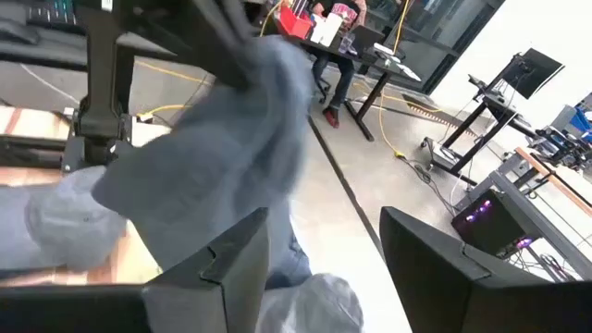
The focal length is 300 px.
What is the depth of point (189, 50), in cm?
16.8
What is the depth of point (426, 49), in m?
4.88
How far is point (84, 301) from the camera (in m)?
0.04
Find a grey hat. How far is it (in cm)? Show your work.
Location: (60, 230)
Endpoints: (62, 178), (62, 265)
Apparent size = 265 − 178 = 87 px
Actual size ≈ 14.8 cm
Distance = focal length × actual size / apparent size = 300 × 14.8 / 87 = 51.0 cm
